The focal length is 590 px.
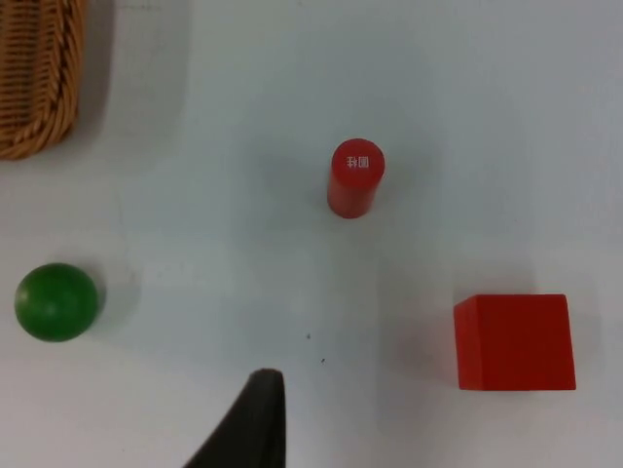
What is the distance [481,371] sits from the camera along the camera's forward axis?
304mm

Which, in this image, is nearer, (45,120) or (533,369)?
(533,369)

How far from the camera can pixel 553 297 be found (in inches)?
12.27

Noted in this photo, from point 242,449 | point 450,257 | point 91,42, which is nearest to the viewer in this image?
point 242,449

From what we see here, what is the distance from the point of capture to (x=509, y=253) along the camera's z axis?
0.369 m

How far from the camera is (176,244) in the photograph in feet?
1.213

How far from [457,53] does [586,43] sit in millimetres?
88

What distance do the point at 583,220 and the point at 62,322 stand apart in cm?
31.4

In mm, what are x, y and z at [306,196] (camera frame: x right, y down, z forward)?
(-3, -35, 378)

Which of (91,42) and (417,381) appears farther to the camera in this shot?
(91,42)

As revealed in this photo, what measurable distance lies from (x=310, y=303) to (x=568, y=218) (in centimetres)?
17.1

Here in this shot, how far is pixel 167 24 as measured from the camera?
0.408 metres

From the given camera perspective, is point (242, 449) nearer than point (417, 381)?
Yes

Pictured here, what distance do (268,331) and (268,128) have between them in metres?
0.133

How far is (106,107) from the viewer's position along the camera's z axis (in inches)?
15.46

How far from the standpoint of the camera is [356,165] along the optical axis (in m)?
0.316

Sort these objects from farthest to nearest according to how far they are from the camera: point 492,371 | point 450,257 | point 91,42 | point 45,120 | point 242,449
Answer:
point 91,42 > point 450,257 > point 45,120 > point 492,371 > point 242,449

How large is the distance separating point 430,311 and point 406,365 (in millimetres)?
36

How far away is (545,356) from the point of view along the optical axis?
0.304 metres

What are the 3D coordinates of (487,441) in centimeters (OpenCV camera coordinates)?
(10.1, 10.8, 34.1)

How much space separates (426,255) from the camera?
0.368 m

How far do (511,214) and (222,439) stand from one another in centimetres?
32.1

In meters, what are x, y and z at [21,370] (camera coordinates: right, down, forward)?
(-0.169, 0.070, 0.351)
